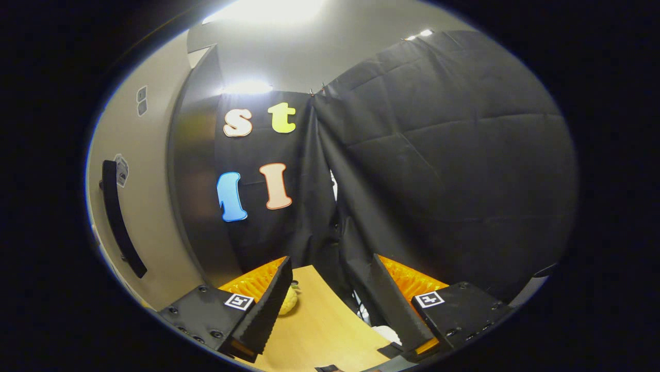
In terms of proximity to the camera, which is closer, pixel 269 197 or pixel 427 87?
pixel 427 87

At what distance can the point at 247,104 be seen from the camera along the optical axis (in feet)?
2.833

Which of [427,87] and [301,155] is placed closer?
[427,87]

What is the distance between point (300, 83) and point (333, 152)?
83.5 centimetres

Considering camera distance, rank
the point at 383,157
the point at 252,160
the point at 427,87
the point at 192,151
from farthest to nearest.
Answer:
the point at 252,160 → the point at 383,157 → the point at 427,87 → the point at 192,151

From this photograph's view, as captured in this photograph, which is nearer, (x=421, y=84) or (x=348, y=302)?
(x=421, y=84)

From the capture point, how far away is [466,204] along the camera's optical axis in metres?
0.395

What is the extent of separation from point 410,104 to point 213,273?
0.891m

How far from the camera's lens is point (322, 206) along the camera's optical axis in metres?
1.059

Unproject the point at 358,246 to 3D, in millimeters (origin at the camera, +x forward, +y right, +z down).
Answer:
(915, 161, 378)

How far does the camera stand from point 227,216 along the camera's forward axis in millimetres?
766

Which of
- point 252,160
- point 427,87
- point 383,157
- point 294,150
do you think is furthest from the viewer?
point 294,150

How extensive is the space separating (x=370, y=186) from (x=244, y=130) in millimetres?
842

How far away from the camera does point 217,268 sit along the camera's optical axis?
0.329 meters

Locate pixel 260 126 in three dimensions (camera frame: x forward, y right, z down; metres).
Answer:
(0.928, -0.459, -0.463)

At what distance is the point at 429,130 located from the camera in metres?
0.464

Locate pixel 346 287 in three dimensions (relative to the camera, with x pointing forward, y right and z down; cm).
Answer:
(95.2, 10.6, 76.4)

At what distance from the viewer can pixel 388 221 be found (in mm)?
717

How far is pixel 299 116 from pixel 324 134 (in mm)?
271

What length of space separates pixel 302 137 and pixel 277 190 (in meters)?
0.456

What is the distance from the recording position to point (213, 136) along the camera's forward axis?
1.541 feet

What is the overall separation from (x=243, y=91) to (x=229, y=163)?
600 millimetres

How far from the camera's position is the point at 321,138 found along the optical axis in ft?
3.550
